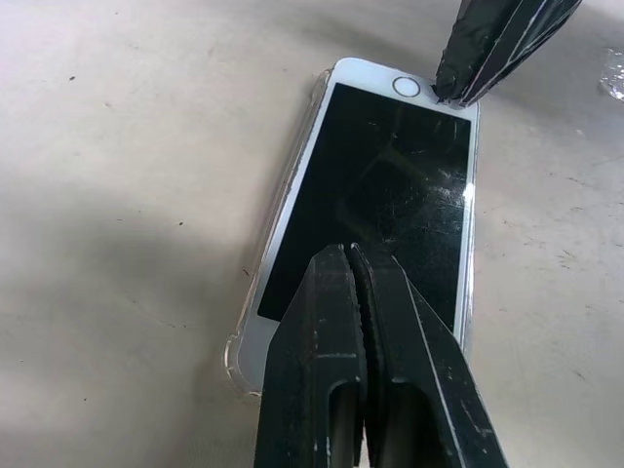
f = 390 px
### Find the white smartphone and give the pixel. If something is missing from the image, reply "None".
(375, 211)

